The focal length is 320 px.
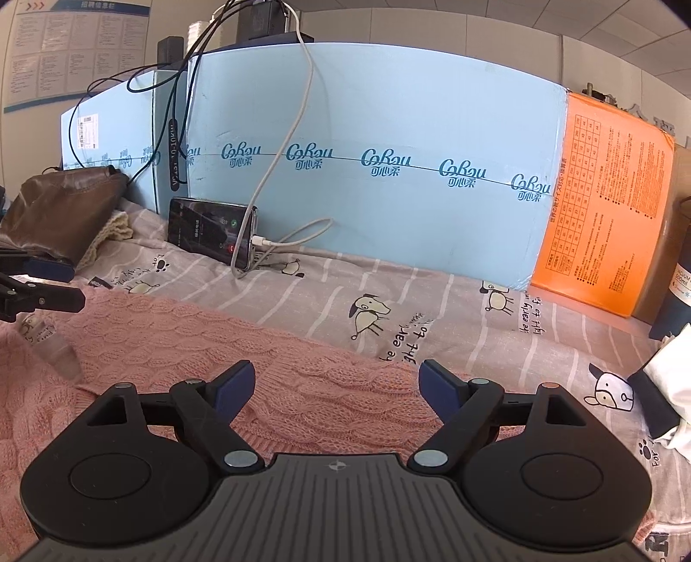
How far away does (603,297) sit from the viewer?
0.35 metres

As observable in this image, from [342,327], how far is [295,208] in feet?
0.58

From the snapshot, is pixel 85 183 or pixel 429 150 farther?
pixel 85 183

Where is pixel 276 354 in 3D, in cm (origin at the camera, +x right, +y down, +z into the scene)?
(-4.2, 4.8, 22.9)

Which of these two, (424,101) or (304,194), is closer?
(424,101)

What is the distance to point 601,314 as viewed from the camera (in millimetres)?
345

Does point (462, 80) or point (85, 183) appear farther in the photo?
point (85, 183)

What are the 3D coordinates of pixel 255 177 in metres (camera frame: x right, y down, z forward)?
(-0.097, -0.135, 0.372)

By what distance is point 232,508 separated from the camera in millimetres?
40

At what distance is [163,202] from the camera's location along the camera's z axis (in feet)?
1.48

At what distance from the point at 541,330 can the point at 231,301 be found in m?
0.34

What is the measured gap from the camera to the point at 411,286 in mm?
362

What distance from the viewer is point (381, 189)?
1.158ft

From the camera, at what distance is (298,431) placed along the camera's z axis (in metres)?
0.16

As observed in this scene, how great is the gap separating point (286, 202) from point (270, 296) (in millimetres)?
128

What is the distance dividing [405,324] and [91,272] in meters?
0.39

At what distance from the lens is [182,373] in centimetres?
19.7
